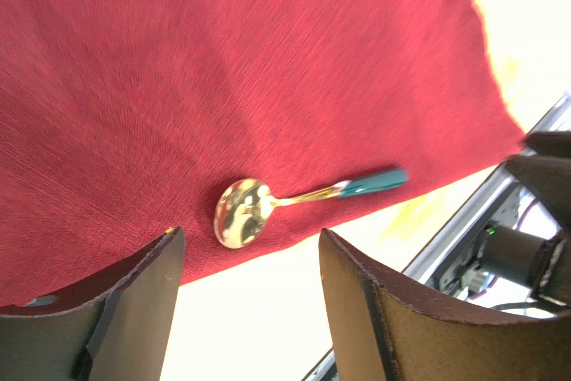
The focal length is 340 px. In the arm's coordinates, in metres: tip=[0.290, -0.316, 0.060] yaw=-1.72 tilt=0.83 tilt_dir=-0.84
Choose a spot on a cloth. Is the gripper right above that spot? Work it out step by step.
Cloth: at (101, 107)
Spot straight below the gripper: (197, 205)
Offset right in the picture ≈ -0.046 m
Offset up in the picture ≈ 0.054 m
Picture right, in the arm's axes = (cos(yaw), sin(yaw)) = (cos(-1.72), sin(-1.72)) = (-0.149, -0.989)
Picture up, in the arm's axes = (-sin(yaw), cos(yaw)) = (0.989, -0.149)
Move = offset right × picture right + offset up × picture up = -0.046 × (-0.149, -0.989) + 0.054 × (0.989, -0.149) = (0.060, 0.037) m
New position = tip + move = (0.290, -0.316) + (0.060, 0.037) = (0.350, -0.279) m
Distance to move = √(0.060² + 0.037²) = 0.070 m
Lined up (within 0.02 m)? 0.070 ≥ 0.02, so no
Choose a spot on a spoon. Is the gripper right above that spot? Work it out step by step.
Spoon: at (246, 204)
Spot straight below the gripper: (197, 205)
Offset right in the picture ≈ 0.028 m
Offset up in the picture ≈ -0.002 m
Picture right, in the arm's axes = (cos(yaw), sin(yaw)) = (cos(-1.72), sin(-1.72)) = (-0.149, -0.989)
Picture up, in the arm's axes = (-sin(yaw), cos(yaw)) = (0.989, -0.149)
Move = offset right × picture right + offset up × picture up = 0.028 × (-0.149, -0.989) + (-0.002) × (0.989, -0.149) = (-0.006, -0.027) m
New position = tip + move = (0.290, -0.316) + (-0.006, -0.027) = (0.284, -0.343) m
Distance to move = √((-0.006)² + (-0.027)²) = 0.028 m
Lined up (within 0.02 m)? 0.028 ≥ 0.02, so no
